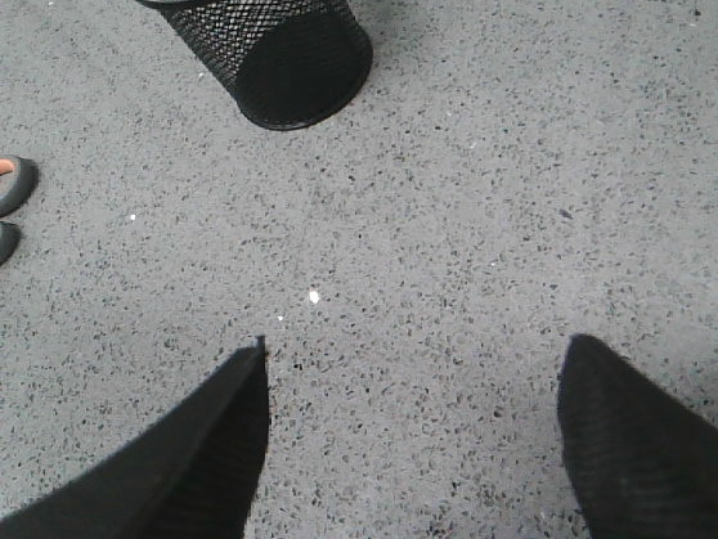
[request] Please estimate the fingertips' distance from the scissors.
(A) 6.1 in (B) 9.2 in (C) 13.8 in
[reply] C
